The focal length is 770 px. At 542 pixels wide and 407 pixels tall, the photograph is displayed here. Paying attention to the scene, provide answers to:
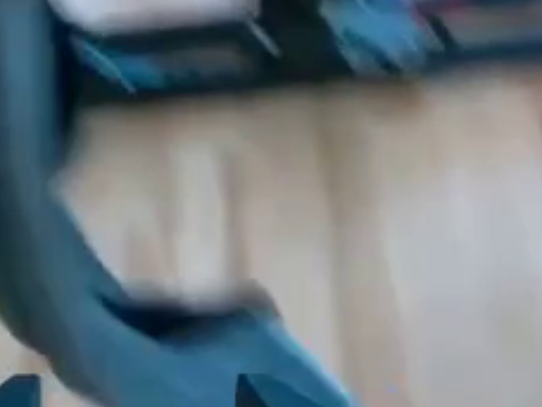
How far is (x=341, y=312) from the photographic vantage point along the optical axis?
0.50 m

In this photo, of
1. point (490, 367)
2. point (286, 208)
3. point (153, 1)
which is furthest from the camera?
point (153, 1)

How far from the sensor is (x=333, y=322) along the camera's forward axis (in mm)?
493

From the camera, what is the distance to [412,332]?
48.8cm

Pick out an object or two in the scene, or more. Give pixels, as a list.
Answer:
- curved brim [60, 324]

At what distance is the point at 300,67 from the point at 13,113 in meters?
0.43

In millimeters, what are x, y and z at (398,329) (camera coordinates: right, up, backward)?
(74, -77, -490)

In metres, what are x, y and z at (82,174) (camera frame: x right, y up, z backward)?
(-0.138, 0.022, -0.560)

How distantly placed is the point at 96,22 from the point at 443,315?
0.34 metres

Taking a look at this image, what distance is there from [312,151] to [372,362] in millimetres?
161

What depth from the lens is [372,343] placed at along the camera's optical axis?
48.4cm

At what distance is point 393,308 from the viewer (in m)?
0.50

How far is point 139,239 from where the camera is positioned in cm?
52.8

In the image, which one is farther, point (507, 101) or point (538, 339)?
point (507, 101)

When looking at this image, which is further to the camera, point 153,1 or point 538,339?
point 153,1

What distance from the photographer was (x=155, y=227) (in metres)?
0.53

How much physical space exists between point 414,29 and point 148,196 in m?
0.22

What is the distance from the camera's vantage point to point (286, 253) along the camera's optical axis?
0.52m
